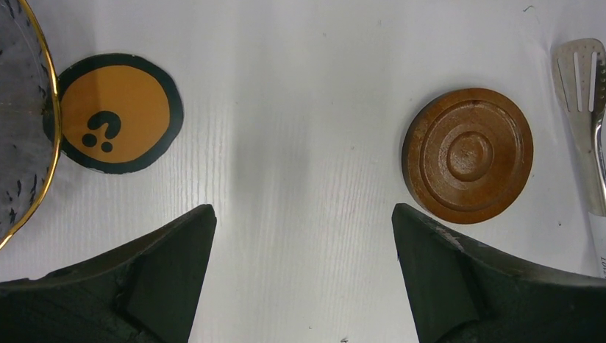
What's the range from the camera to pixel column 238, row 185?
The estimated depth of pixel column 238, row 185 from the camera is 24.1 centimeters.
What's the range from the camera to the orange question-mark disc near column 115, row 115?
The estimated depth of the orange question-mark disc near column 115, row 115 from the camera is 22.3 centimeters.
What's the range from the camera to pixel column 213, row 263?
The estimated depth of pixel column 213, row 263 from the camera is 24.8 centimeters.
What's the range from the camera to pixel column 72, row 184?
The estimated depth of pixel column 72, row 184 from the camera is 22.7 centimeters.
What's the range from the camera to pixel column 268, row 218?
The estimated depth of pixel column 268, row 218 from the camera is 24.8 centimeters.
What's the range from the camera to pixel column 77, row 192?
The estimated depth of pixel column 77, row 192 from the camera is 22.8 centimeters.
